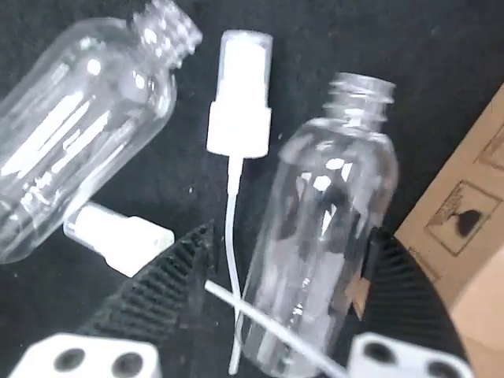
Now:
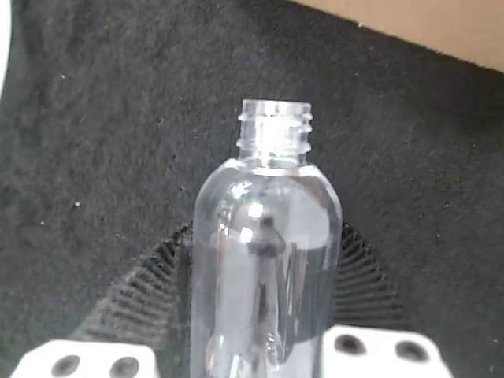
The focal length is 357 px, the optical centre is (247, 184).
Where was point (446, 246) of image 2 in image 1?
out of view
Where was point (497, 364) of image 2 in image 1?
out of view
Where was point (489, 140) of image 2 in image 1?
out of view
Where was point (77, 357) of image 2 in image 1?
on the gripper
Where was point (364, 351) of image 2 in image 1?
on the gripper
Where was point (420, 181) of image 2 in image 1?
out of view
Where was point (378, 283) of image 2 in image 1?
on the gripper
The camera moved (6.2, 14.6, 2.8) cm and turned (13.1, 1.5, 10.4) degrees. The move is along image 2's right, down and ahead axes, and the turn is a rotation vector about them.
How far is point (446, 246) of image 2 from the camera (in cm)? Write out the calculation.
Match in image 1: out of view, so can't triangulate
Depth by eye ~ 14.6 cm
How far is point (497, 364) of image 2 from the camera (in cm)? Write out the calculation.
Match in image 1: out of view, so can't triangulate
Depth by eye ~ 15.3 cm
